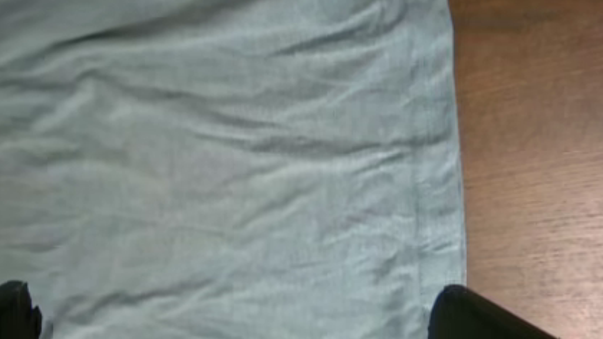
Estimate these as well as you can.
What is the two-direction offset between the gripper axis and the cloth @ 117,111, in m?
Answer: The gripper should go 0.076 m left and 0.039 m down.
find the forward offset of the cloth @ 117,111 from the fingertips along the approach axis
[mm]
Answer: About 207 mm along the axis.
